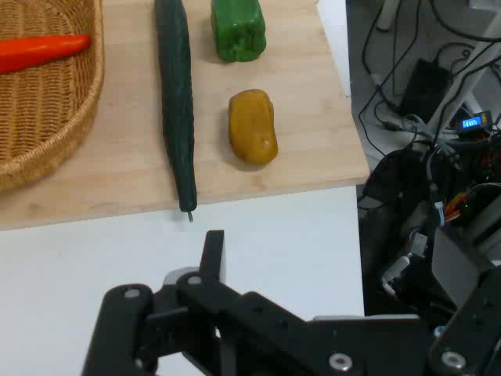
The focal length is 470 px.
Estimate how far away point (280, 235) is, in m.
0.52
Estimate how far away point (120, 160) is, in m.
0.54
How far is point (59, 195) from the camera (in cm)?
51.4
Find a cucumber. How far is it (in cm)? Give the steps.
Position in the image: (174, 54)
Edges: (162, 111), (192, 109)
Apparent size = sqrt((192 - 162)**2 + (111 - 109)**2) = 30 px
Actual size ~ 3.6 cm
Depth = focal length * actual size / apparent size = 470 * 3.6 / 30 = 56.4 cm
